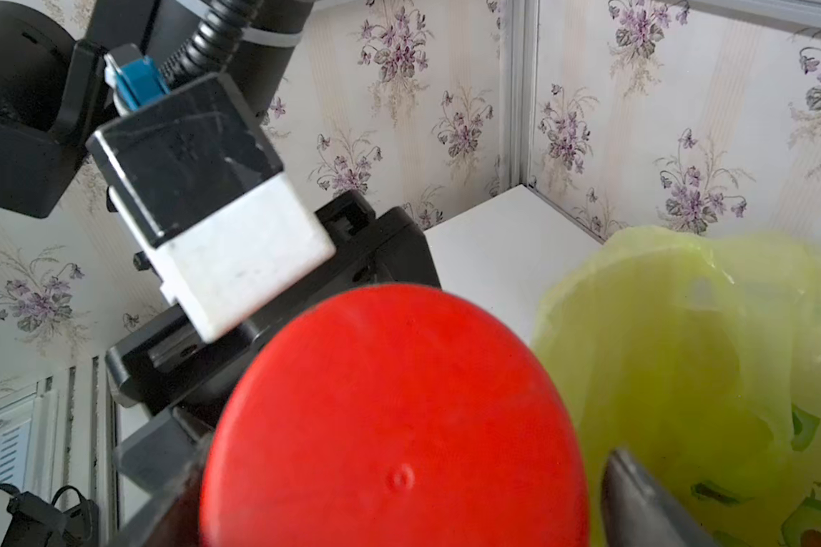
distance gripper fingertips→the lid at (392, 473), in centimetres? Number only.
2.3

